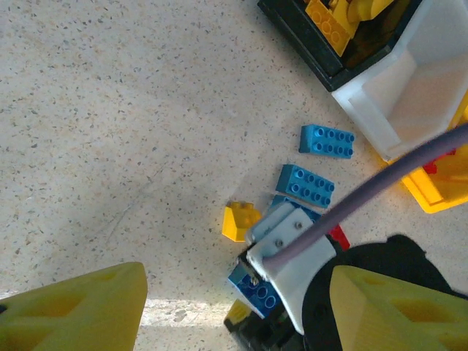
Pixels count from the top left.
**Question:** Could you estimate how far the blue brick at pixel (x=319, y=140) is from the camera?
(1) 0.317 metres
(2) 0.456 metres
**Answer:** 1

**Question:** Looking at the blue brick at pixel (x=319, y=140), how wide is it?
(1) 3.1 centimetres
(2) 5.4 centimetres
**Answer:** 1

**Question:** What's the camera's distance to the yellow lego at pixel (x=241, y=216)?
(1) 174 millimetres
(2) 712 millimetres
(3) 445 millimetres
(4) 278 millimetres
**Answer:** 4

